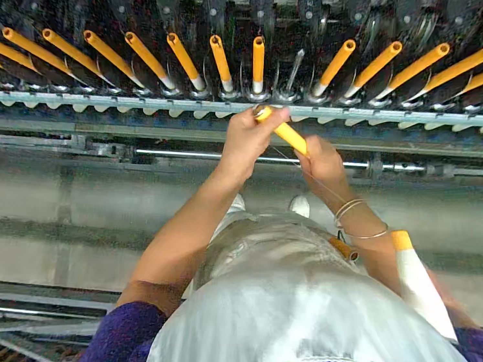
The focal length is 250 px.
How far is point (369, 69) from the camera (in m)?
0.459
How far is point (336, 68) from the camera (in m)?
0.462
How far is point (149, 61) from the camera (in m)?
0.472
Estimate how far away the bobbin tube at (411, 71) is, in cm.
47.5
